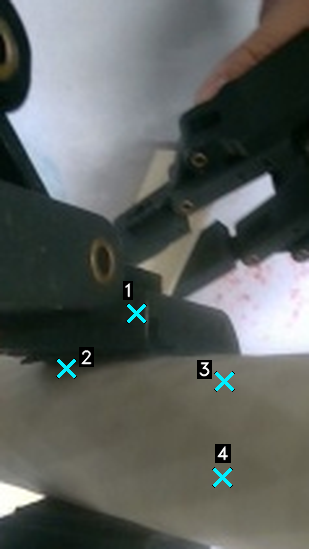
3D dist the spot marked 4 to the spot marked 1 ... 0.028m
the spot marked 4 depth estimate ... 0.057m
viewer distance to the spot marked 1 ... 0.078m
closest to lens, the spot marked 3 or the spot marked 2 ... The spot marked 3
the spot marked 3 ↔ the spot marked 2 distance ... 0.030m
